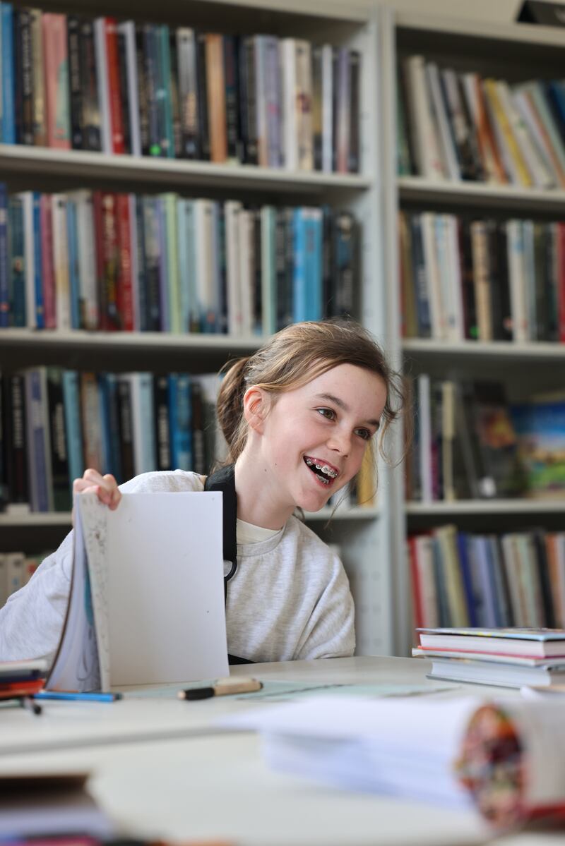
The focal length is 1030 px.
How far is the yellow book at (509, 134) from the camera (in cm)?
260.0
